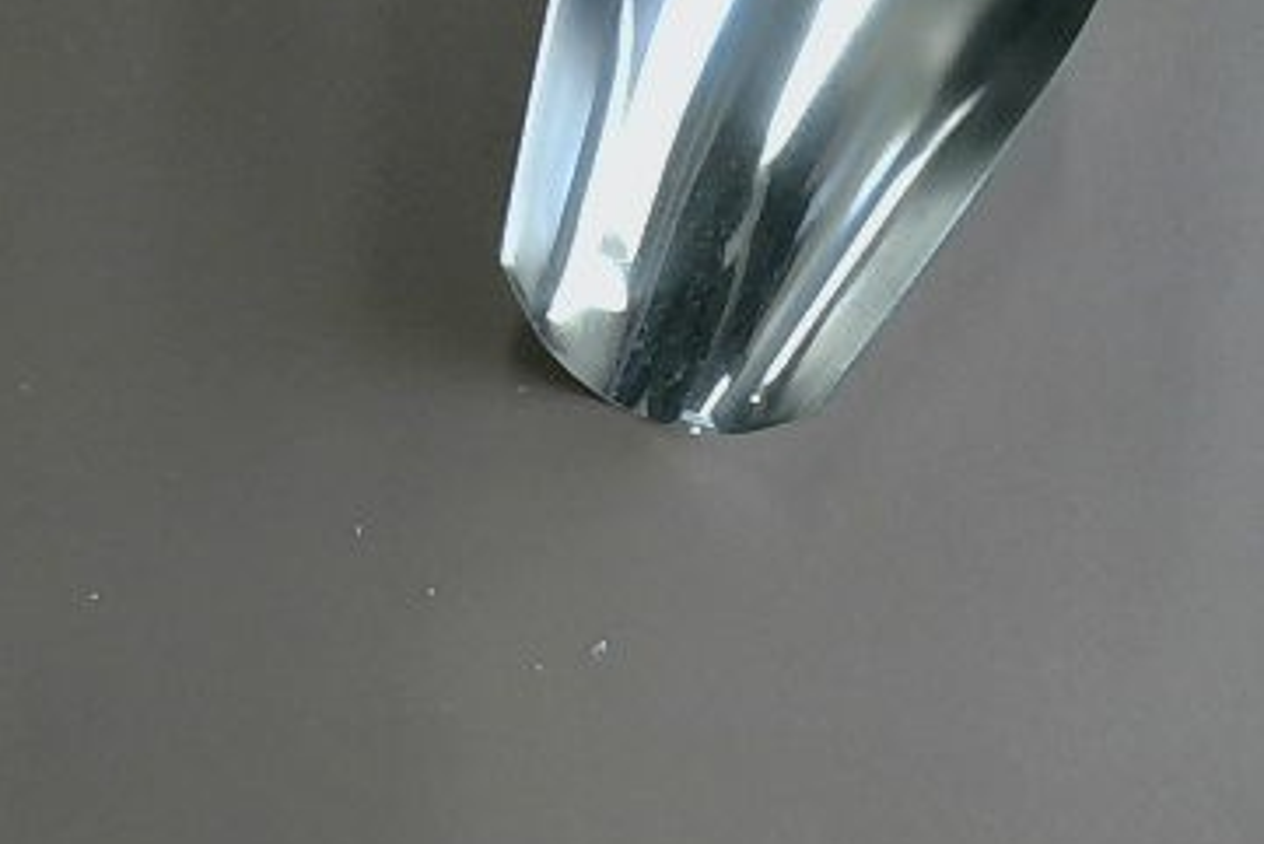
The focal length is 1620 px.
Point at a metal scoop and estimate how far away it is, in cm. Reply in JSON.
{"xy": [803, 85], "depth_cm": 30.6}
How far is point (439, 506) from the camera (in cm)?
32.6
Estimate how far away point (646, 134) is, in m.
0.31
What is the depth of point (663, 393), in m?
0.31
